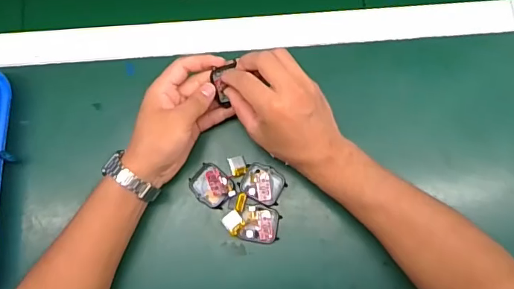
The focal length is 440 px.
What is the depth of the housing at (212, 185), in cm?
47.8
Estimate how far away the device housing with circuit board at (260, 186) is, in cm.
48.1
